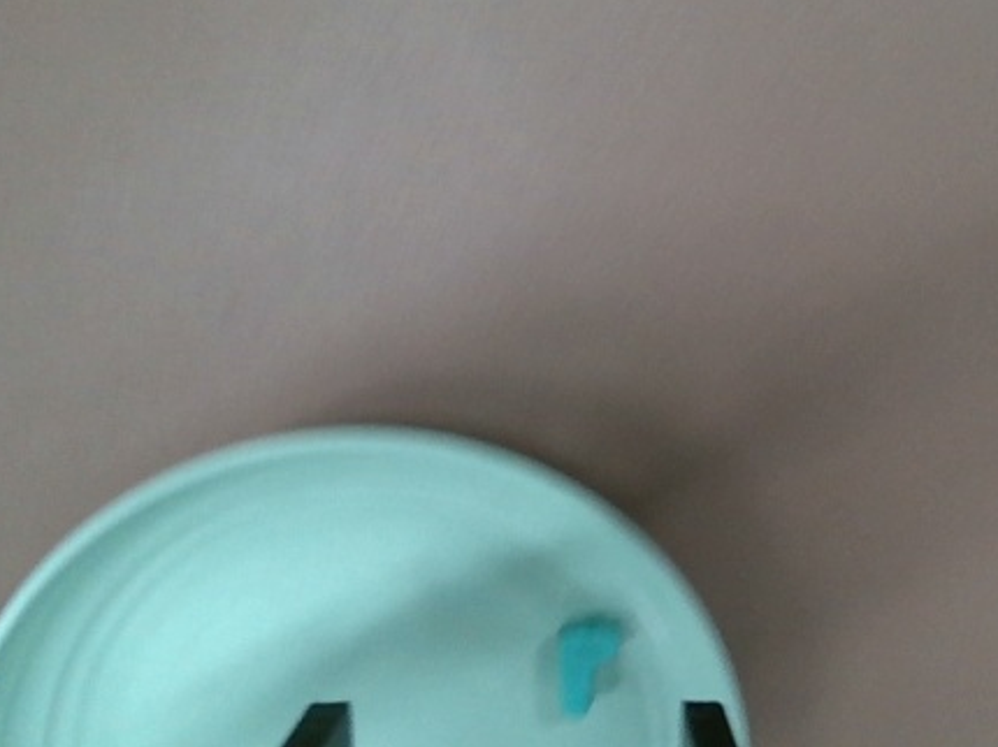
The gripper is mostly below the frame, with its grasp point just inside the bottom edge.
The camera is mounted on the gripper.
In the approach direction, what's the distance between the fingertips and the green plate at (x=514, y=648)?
approx. 0.081 m
